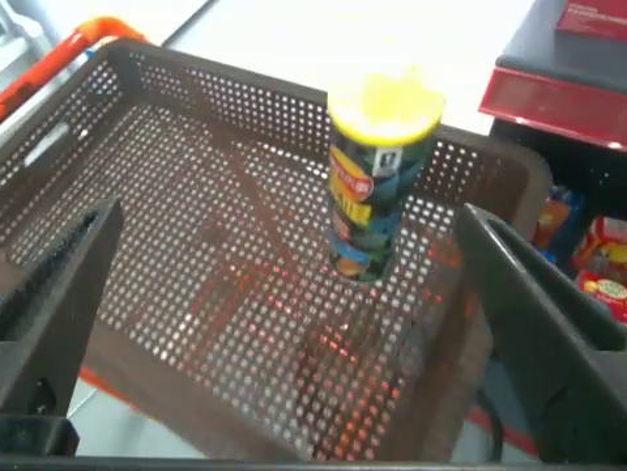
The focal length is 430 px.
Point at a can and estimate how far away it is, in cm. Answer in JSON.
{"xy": [372, 182], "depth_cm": 29.1}
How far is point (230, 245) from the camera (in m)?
0.467
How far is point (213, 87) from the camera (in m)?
0.501
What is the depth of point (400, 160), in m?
0.272
